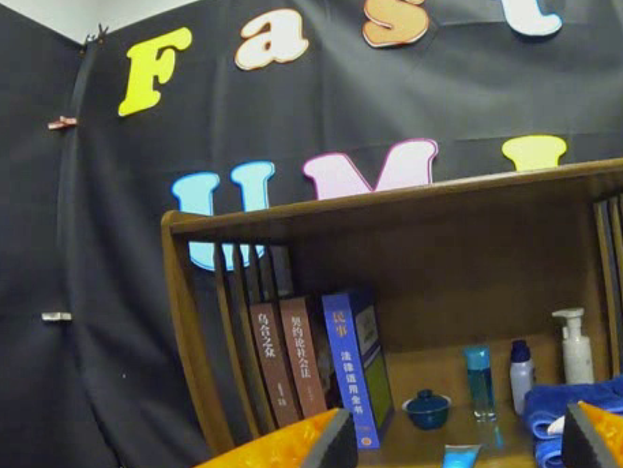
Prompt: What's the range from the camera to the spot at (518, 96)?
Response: 108.9 cm

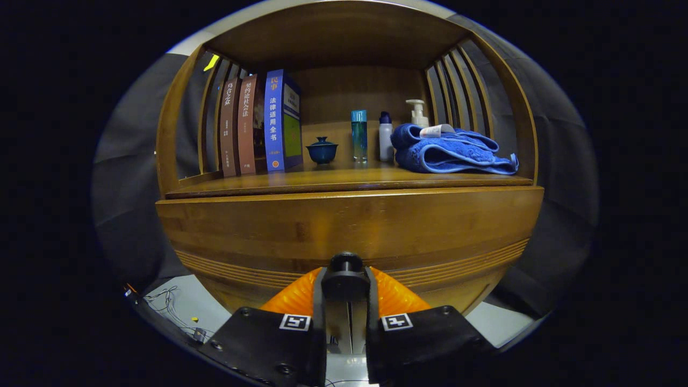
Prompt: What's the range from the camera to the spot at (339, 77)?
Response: 39.5 cm

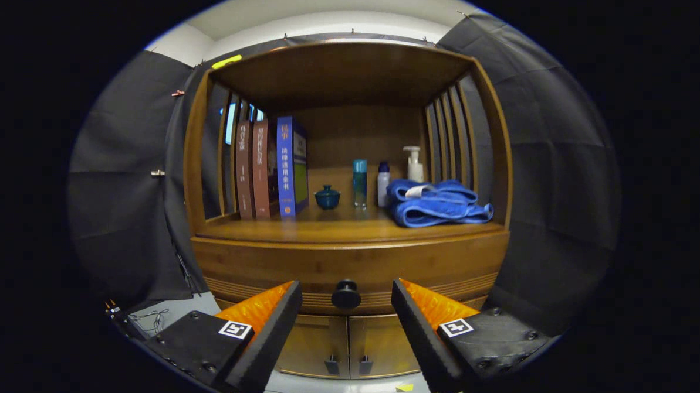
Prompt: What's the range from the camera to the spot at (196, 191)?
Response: 25.7 cm

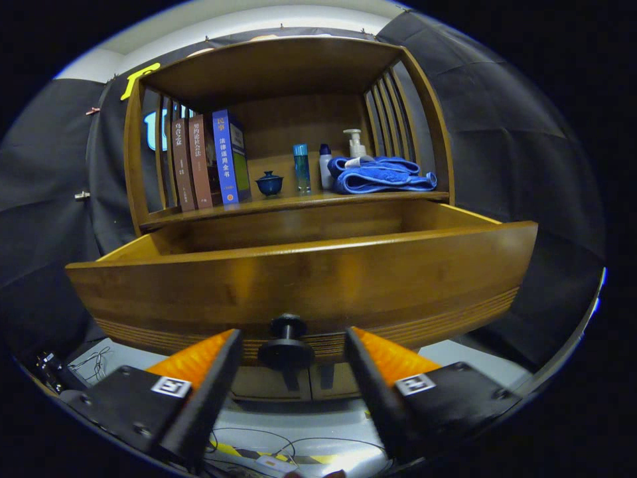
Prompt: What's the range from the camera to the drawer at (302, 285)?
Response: 14.8 cm

